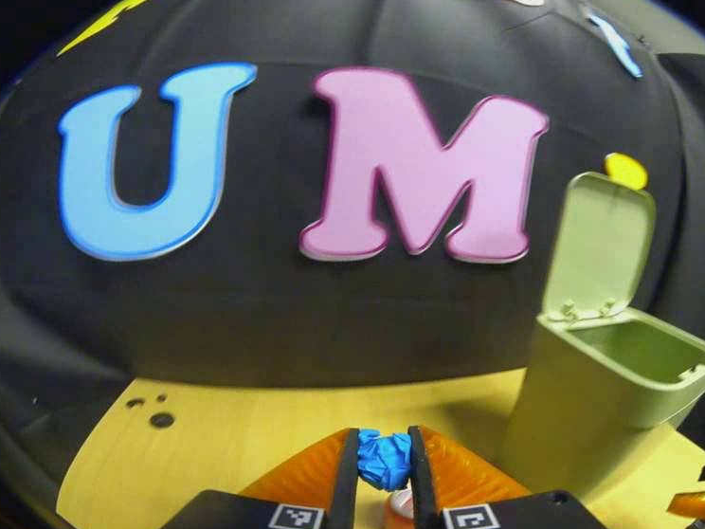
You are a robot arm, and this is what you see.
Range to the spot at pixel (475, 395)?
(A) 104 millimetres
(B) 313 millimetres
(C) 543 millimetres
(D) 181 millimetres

C

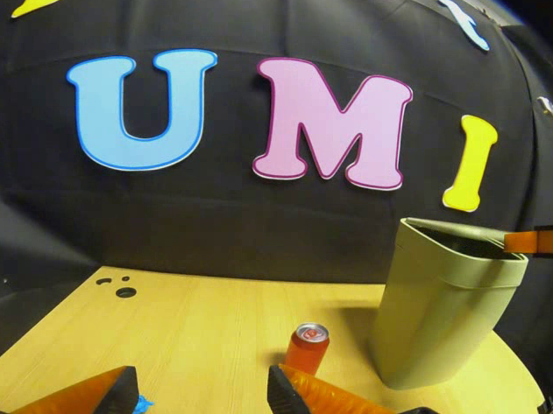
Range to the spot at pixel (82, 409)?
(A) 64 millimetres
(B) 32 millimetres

A

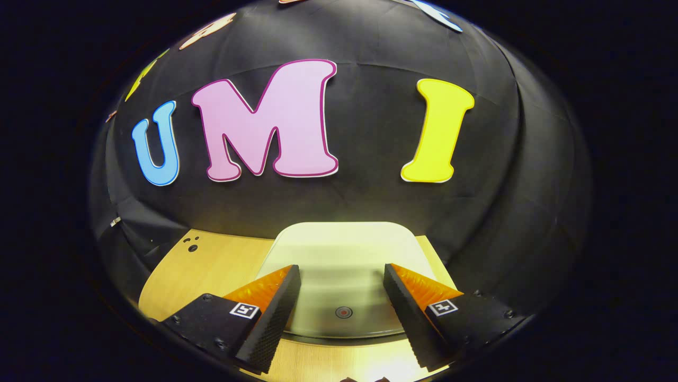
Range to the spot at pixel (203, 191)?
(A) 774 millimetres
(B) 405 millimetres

B

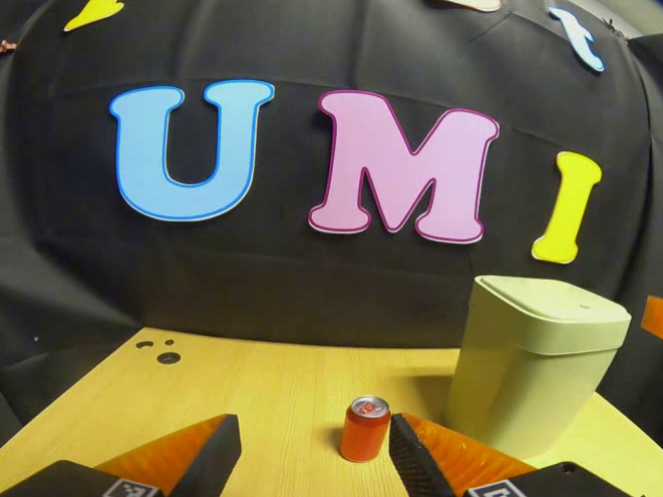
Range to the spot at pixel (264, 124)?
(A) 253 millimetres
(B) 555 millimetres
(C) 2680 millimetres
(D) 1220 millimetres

B

